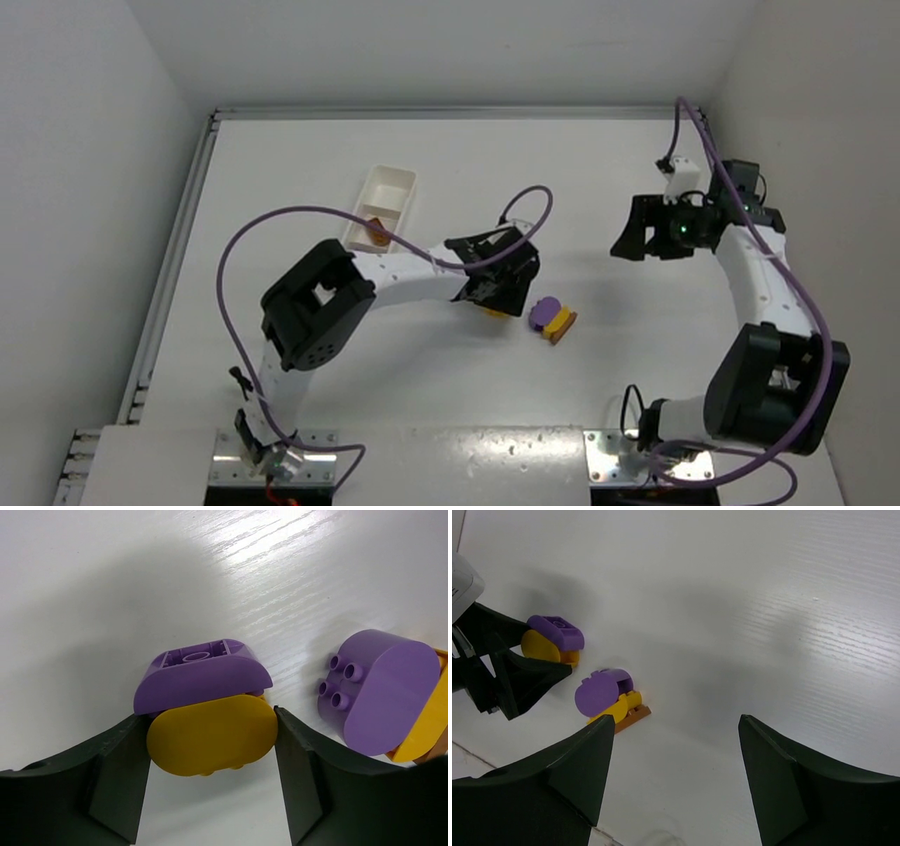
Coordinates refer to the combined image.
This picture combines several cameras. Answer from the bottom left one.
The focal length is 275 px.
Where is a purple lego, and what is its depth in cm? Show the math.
Location: (200, 674)
Edges: (136, 688), (260, 663)
Size in pixels = √((260 - 136)² + (688 - 663)²) = 126 px
Real size ≈ 5.4 cm
Depth = focal length · real size / size in pixels = 275 · 5.4 / 126 = 11.8 cm
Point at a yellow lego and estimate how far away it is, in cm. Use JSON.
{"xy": [210, 745], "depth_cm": 12.5}
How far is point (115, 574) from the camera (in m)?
0.129
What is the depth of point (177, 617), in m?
0.138
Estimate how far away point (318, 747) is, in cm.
8.7
